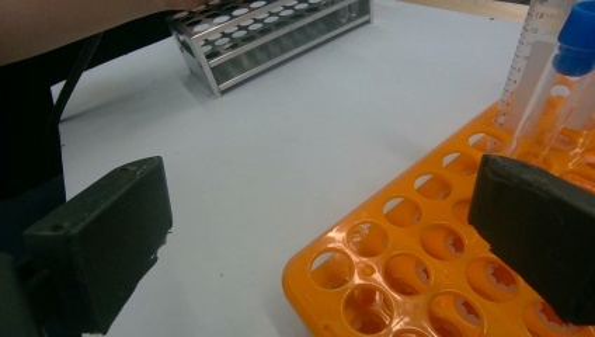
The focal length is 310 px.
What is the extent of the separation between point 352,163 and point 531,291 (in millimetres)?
146

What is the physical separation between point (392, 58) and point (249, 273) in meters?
0.28

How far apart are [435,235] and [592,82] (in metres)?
0.11

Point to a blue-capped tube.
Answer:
(571, 48)

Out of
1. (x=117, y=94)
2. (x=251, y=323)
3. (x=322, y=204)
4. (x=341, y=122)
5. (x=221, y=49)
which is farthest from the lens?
(x=117, y=94)

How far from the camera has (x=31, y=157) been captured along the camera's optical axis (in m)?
1.10

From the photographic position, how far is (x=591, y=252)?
2.28 inches

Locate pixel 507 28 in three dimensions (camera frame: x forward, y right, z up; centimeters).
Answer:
(34.4, 23.9, 15.9)

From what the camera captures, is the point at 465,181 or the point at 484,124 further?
the point at 484,124

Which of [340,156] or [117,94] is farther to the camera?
[117,94]

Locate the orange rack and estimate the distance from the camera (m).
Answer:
(392, 280), 0.129 m

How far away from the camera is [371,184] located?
22.5cm

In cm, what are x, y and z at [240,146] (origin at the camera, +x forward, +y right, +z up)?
(28.6, -5.3, 2.0)

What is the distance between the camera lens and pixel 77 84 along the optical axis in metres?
0.46

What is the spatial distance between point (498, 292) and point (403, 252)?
37mm

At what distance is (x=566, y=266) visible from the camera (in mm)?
62

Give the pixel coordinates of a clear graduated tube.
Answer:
(526, 56)

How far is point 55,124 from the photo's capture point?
0.39 m

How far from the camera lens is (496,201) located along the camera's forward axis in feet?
0.25

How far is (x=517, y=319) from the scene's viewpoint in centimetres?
10.8
